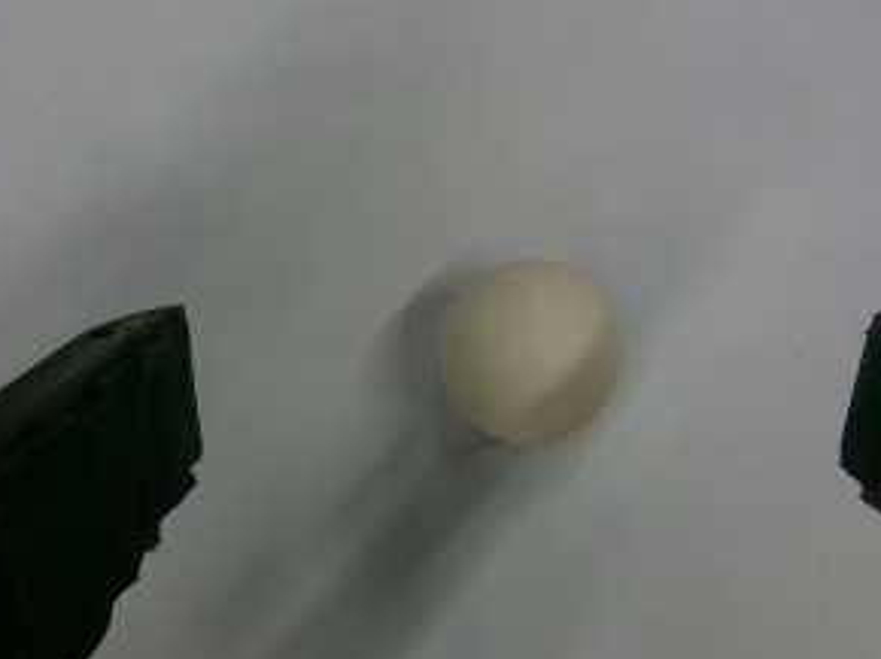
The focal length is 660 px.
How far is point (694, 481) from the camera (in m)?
0.164
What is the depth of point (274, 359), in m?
0.161
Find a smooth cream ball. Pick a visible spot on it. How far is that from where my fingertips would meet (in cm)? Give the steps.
Where the fingertips would meet: at (514, 353), depth: about 11.4 cm
Smooth cream ball: at (530, 350), depth: about 12.8 cm
Forward = object depth - fingertip depth = 12.8 - 11.4 = 1.4 cm
Right of the fingertips: about 0.4 cm
Down from the fingertips: about 0.0 cm
Total distance = sqrt(forward^2 + right^2 + down^2) = sqrt(1.4^2 + 0.4^2 + 0.0^2) = 1.5 cm
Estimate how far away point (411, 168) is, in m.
0.171
